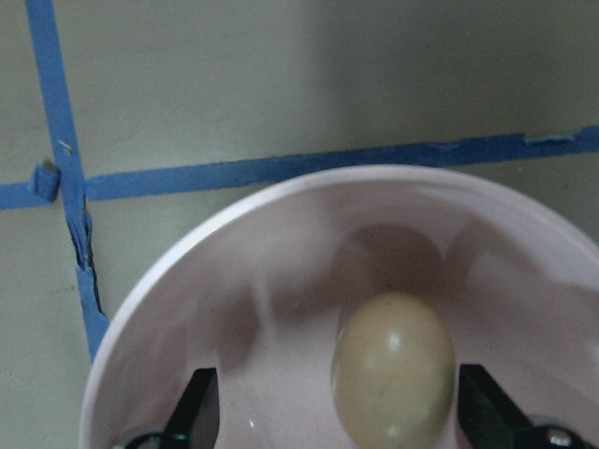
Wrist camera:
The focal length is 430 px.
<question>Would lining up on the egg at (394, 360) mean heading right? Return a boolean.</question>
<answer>True</answer>
